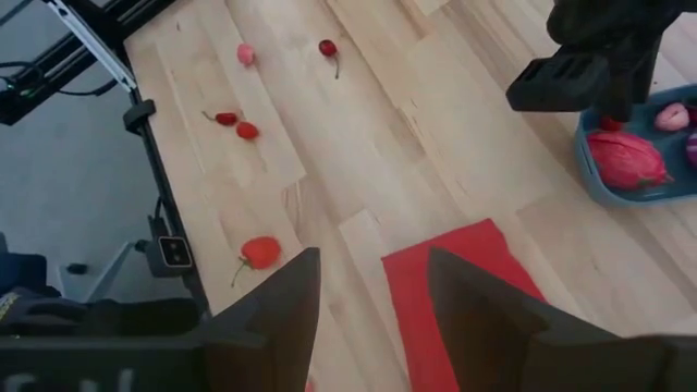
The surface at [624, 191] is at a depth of 0.321 meters.
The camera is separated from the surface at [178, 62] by 0.571 meters.
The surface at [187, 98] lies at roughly 0.548 meters from the camera.
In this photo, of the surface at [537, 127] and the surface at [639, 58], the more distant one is the surface at [537, 127].
